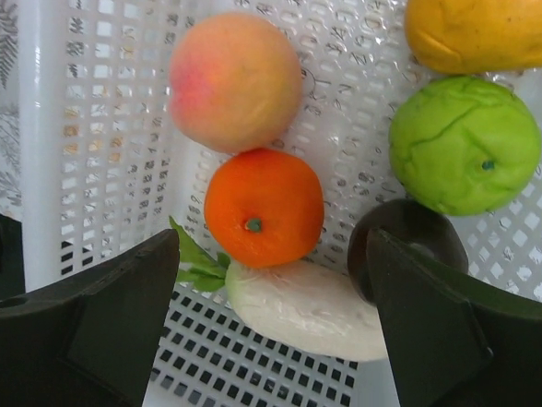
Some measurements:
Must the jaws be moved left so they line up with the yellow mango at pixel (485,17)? No.
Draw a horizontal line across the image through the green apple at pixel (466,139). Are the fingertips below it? Yes.
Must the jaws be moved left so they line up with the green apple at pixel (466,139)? No.
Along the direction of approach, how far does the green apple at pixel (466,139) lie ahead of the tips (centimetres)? Roughly 3.0 cm.
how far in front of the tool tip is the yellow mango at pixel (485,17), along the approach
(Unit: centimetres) Roughly 6.0 cm.
